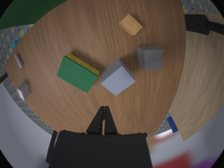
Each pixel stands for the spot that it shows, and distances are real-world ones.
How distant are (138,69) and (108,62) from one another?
0.088 metres

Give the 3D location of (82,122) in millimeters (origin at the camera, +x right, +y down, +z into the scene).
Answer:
(-157, 208, 380)

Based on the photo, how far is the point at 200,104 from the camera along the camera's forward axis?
284mm

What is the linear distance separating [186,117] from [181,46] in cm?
61.5

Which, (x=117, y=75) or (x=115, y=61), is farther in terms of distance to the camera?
(x=115, y=61)

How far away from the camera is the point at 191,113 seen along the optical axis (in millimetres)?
368

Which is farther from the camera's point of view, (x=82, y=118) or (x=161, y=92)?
(x=82, y=118)

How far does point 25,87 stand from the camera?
213 millimetres

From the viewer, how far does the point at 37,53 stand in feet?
0.547

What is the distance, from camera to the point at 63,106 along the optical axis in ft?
0.993

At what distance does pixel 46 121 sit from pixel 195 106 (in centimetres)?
108.3

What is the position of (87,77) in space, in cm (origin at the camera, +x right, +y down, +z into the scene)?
(-6.1, -1.5, 19.4)

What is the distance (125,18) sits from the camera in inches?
4.85

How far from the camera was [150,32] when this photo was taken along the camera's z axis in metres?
0.161

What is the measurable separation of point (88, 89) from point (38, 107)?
1.321 ft

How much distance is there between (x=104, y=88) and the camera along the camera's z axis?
25.5 centimetres

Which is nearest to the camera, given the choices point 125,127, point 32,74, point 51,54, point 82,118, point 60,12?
point 60,12

